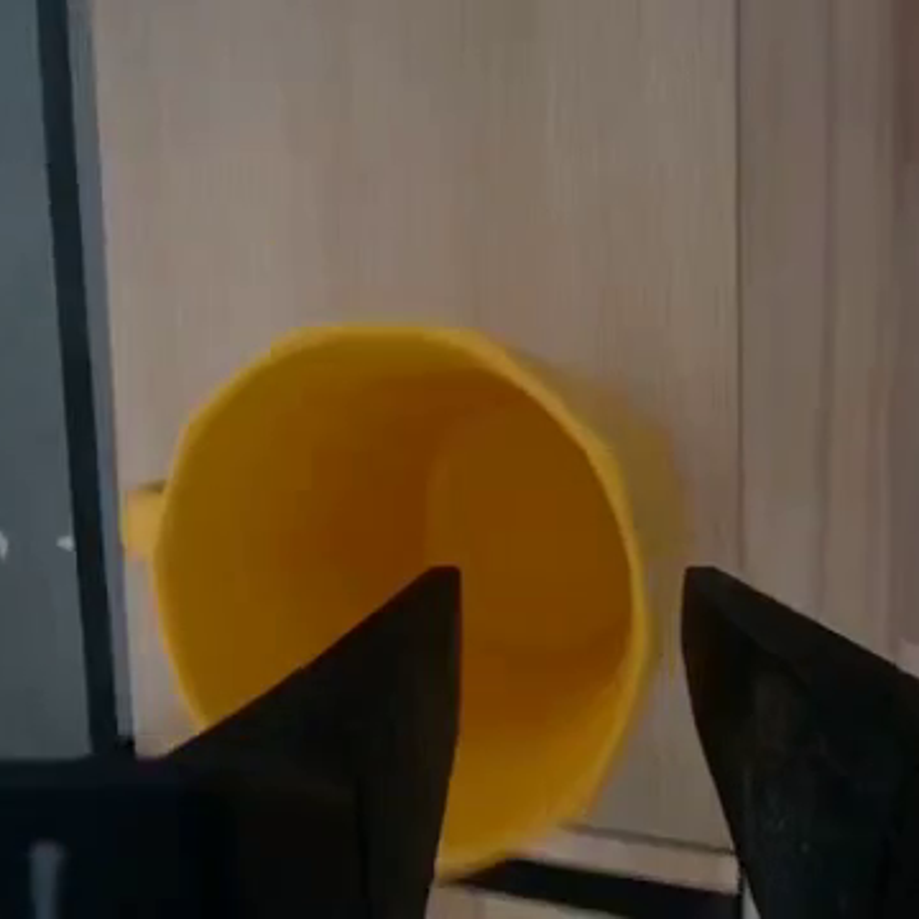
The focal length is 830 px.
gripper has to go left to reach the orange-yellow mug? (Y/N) Y.
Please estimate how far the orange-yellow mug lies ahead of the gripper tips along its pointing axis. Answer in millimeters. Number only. 109
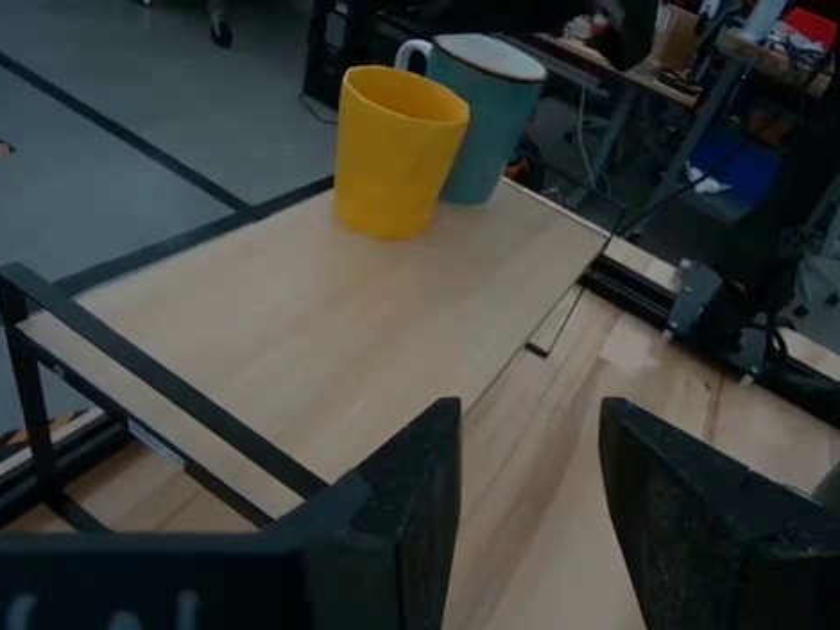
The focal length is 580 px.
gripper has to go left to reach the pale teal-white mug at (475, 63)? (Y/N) Y.
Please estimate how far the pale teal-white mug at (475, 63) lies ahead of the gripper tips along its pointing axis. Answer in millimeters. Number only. 367
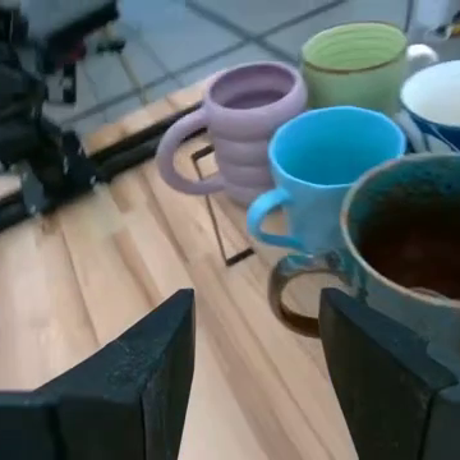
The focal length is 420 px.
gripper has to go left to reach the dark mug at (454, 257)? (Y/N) N.
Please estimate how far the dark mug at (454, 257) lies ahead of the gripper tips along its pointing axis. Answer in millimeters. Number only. 142
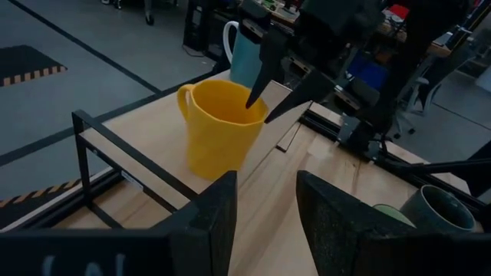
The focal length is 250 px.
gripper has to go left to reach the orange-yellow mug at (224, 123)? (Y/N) Y.
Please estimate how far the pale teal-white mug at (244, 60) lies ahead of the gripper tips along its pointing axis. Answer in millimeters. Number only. 416
